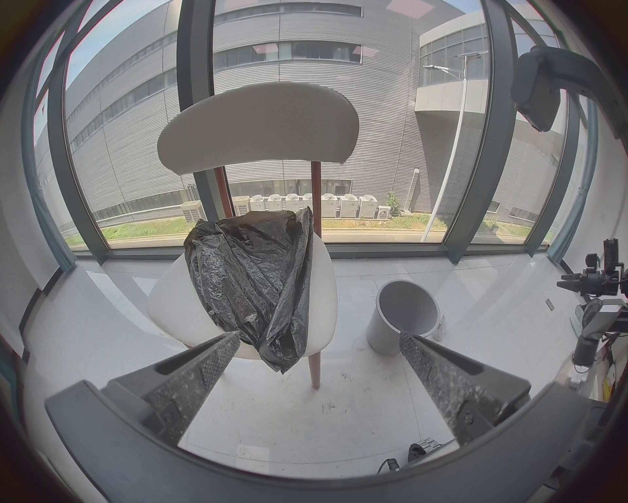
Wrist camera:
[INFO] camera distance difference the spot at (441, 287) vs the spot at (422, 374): 77.7 centimetres
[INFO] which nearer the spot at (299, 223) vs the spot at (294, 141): the spot at (294, 141)
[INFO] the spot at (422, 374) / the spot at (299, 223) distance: 36.4 centimetres
